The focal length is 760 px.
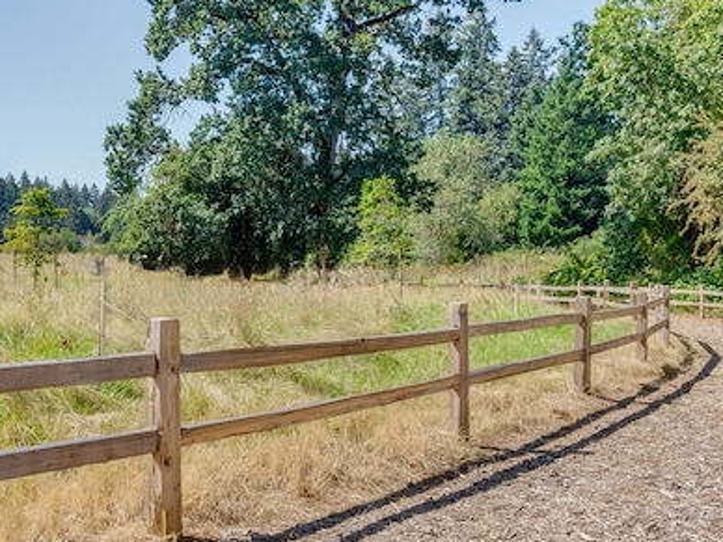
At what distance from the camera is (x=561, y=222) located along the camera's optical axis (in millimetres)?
45244

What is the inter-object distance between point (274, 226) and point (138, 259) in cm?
868

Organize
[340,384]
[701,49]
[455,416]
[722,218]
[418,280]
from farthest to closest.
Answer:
[418,280] > [701,49] > [722,218] > [340,384] > [455,416]

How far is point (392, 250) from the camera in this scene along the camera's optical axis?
29380 millimetres

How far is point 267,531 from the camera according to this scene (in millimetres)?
4538

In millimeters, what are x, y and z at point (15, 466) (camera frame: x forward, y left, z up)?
(3549, 1687, -957)

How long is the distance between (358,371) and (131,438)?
5.37 m

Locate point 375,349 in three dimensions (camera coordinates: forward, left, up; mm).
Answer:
(5882, -100, -602)

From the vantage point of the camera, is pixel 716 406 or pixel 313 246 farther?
pixel 313 246

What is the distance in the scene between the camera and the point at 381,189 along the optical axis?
28.0 meters

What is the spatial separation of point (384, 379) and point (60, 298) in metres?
5.05

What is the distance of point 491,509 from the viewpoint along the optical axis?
5.22m

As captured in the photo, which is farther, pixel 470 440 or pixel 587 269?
pixel 587 269

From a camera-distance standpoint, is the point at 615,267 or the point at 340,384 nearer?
the point at 340,384

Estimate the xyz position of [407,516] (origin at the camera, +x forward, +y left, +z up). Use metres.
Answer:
(4.98, -0.29, -1.60)

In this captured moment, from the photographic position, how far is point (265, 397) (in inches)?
299

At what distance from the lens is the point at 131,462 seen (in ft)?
17.0

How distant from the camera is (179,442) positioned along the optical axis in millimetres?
4220

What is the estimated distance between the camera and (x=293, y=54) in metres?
24.6

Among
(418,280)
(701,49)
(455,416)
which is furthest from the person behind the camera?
(418,280)

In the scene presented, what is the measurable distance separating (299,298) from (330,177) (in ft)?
45.1

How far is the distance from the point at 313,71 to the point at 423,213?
15572 millimetres

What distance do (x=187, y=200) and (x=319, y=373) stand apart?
21.8 metres
